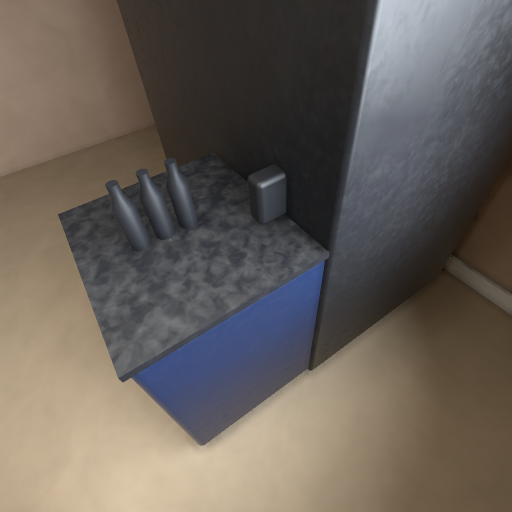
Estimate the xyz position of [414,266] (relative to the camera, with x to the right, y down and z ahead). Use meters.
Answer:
(0.822, 0.054, 1.620)

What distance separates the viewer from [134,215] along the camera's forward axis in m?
0.95

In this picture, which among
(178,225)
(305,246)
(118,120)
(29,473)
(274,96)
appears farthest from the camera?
(118,120)

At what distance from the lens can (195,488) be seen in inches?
56.57

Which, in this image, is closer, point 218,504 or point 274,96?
point 274,96

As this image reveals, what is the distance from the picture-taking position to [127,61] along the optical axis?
130.76 inches

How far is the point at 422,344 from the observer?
5.959ft

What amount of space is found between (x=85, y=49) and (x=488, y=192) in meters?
3.64

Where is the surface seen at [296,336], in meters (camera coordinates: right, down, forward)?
(0.172, 0.341, 1.325)

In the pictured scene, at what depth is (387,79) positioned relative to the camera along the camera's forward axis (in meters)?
0.65

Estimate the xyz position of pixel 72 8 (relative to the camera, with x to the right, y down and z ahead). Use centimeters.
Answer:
(-166.8, -224.9, 283.8)

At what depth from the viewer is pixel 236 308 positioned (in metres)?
0.88

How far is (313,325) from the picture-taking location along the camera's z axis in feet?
4.46

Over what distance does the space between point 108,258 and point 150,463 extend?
1.10 m

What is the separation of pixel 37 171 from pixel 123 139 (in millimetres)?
967

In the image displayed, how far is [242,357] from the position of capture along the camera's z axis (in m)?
1.14

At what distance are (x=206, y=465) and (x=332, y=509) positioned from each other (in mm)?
593

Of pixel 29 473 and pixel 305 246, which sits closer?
pixel 305 246

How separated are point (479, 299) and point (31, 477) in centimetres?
266.9

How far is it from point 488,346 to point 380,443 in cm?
87.0

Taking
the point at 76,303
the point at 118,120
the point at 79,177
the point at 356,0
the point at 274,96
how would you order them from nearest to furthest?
the point at 356,0
the point at 274,96
the point at 76,303
the point at 79,177
the point at 118,120

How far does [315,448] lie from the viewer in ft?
4.96

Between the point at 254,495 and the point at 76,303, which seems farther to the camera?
the point at 76,303
